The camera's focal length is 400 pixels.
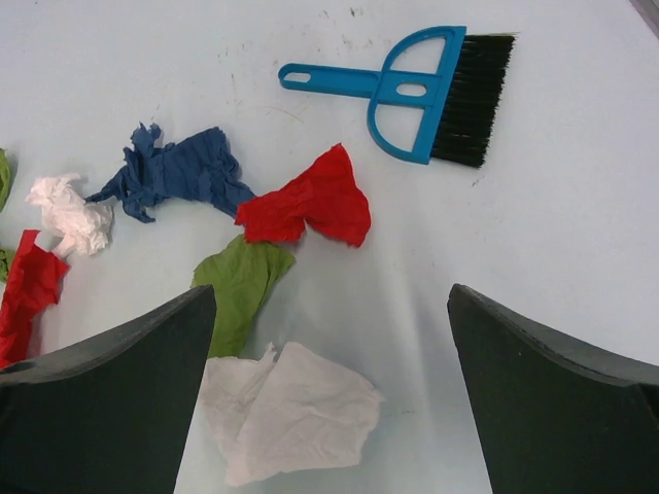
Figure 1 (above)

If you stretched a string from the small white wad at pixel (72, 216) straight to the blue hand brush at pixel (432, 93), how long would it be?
258 mm.
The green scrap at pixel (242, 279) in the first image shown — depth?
228 mm.
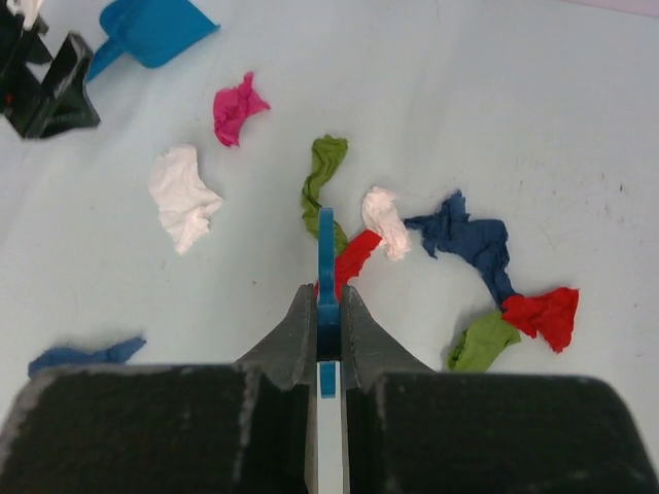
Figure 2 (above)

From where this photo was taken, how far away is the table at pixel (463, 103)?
472 mm.
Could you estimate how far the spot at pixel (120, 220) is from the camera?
463 mm.
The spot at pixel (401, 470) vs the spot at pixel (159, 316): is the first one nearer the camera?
Yes.
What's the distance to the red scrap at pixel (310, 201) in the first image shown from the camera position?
245 mm.
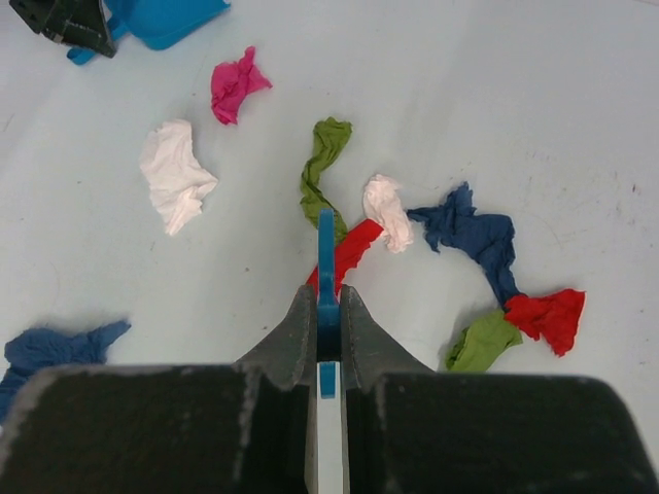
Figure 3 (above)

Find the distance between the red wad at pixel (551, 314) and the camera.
371 mm.
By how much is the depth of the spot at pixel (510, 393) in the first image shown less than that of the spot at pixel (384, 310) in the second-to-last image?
316 mm.
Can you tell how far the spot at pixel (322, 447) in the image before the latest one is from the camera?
90 mm.
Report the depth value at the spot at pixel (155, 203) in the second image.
466 mm.
